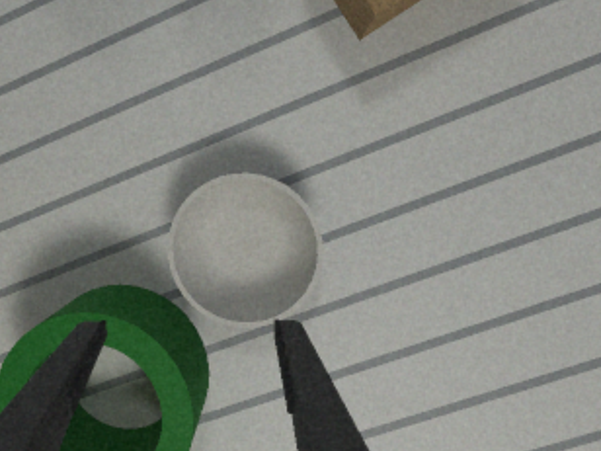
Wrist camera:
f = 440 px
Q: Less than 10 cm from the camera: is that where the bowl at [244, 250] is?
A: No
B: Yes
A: A: No
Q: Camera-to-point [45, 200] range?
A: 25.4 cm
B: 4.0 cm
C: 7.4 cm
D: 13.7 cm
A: A: 25.4 cm
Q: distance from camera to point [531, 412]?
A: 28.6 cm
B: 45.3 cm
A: A: 28.6 cm
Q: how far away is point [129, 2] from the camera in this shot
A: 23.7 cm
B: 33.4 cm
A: A: 23.7 cm
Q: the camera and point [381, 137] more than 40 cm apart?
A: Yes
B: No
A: B: No
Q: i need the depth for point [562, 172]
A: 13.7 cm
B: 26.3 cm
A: B: 26.3 cm
